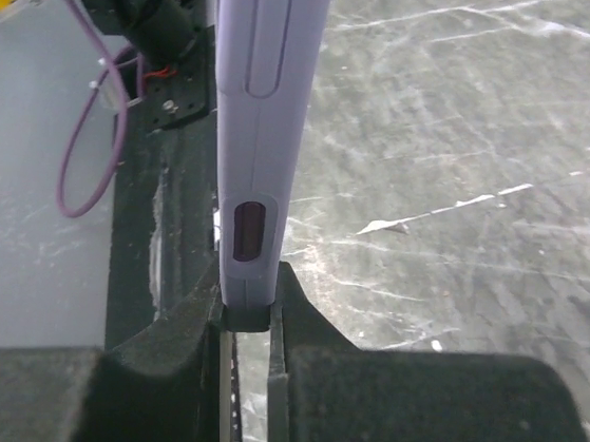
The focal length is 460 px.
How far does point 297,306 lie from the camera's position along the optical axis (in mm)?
102

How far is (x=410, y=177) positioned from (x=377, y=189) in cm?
2.4

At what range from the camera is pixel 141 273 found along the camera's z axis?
37.8 cm

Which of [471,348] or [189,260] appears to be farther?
[189,260]

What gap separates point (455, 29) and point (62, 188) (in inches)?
15.76

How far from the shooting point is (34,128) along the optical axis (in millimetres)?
537

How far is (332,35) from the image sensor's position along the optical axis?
1.324 ft

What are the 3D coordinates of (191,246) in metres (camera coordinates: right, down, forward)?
(-0.085, 0.021, 0.372)

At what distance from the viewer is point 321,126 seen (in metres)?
0.37

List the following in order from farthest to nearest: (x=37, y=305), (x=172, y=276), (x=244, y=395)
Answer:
1. (x=37, y=305)
2. (x=172, y=276)
3. (x=244, y=395)

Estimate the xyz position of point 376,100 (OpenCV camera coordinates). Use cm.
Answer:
(6.3, -9.4, 35.9)

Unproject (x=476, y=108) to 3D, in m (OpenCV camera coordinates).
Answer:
(0.126, -0.079, 0.323)

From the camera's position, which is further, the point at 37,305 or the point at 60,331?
the point at 37,305

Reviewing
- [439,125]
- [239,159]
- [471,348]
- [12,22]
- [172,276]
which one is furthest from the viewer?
[12,22]

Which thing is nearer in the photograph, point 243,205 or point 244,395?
point 243,205

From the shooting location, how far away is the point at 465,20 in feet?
1.16

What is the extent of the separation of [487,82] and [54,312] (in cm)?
40.4

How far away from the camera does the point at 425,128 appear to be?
0.33m

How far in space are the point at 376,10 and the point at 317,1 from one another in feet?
1.25

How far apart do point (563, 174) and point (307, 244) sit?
0.17 metres

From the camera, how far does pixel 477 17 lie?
350 mm

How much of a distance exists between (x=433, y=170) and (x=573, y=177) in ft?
0.27

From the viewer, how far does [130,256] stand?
39.0 cm
